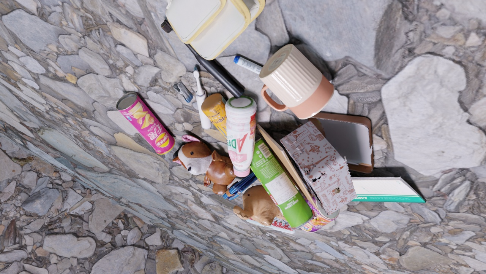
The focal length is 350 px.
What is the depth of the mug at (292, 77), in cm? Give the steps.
Edges: (267, 60), (319, 112)
Physical size parallel to the image plane ≈ 12.8 cm
Size in pixels = sqrt((319 - 267)^2 + (112 - 60)^2) = 74 px
Distance from the camera = focal length * physical size / size in pixels = 350 * 12.8 / 74 = 60.5 cm
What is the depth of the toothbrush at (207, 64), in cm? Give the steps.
Edges: (164, 20), (242, 95)
Physical size parallel to the image plane ≈ 21.8 cm
Size in pixels = sqrt((242 - 164)^2 + (95 - 20)^2) = 108 px
Distance from the camera = focal length * physical size / size in pixels = 350 * 21.8 / 108 = 70.6 cm
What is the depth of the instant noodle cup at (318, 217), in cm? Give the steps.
Edges: (300, 228), (339, 210)
Physical size parallel to the image plane ≈ 12.2 cm
Size in pixels = sqrt((339 - 300)^2 + (228 - 210)^2) = 43 px
Distance from the camera = focal length * physical size / size in pixels = 350 * 12.2 / 43 = 99.3 cm
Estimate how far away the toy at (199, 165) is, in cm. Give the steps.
Edges: (173, 158), (232, 195)
Physical size parallel to the image plane ≈ 20.8 cm
Size in pixels = sqrt((232 - 173)^2 + (195 - 158)^2) = 70 px
Distance from the camera = focal length * physical size / size in pixels = 350 * 20.8 / 70 = 104.0 cm
